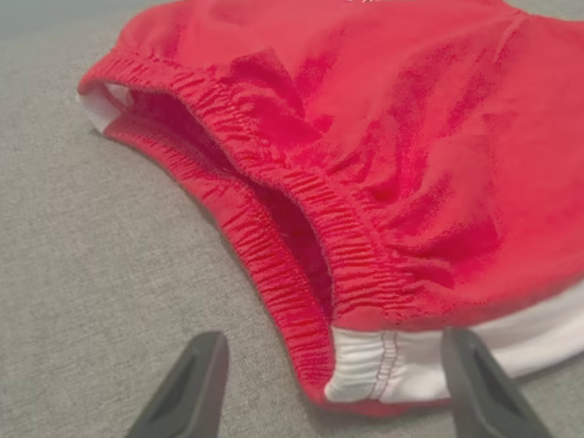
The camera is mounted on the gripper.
> Pick the farther one: the spot at pixel (217, 112) or the spot at pixel (355, 156). Tell me briefly.
The farther one is the spot at pixel (217, 112).
> The spot at pixel (481, 23) — depth? Give it in m. Tell me briefly.
Close to 0.285 m.
> Which one is closer to the lens, the spot at pixel (223, 298) or the spot at pixel (530, 96), in this image? Tell me briefly.
Pretty sure it's the spot at pixel (223, 298).
> Give the depth of the spot at pixel (29, 383) relative to the camera. Give it in m. Tell me briefly.
Depth: 0.161 m.
> What's the depth of the spot at pixel (113, 308) in this frame? Give it in m. Tell me briefly.
Looks like 0.179 m.
